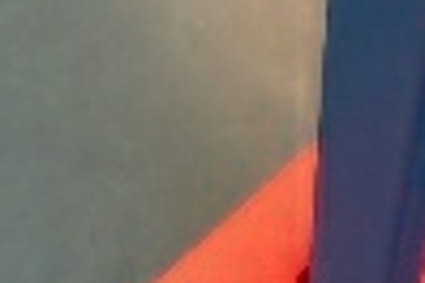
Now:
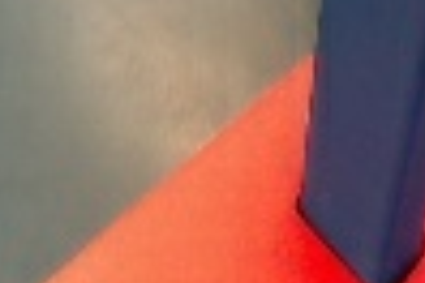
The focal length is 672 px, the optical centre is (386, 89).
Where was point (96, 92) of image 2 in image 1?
[181, 86]
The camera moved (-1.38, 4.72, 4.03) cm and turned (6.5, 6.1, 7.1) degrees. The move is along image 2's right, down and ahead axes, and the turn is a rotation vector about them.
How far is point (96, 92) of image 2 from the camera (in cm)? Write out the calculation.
Match in image 1: (181, 86)
Lens distortion: small
Without the rotation = (181, 86) rotated by (-6.5, -6.1, -7.1) degrees = (104, 195)
Shift in y = 195 - 92 = 103 px
Pixels from centre = 195 - 89 = 106 px
Depth = (focal length * move down - pixels from centre * move ahead) / shift = (672 * 4.72 - 106 * 4.03) / 103 = (3171.84 - 427.18) / 103 = 2744.66 / 103 = 26.6 cm
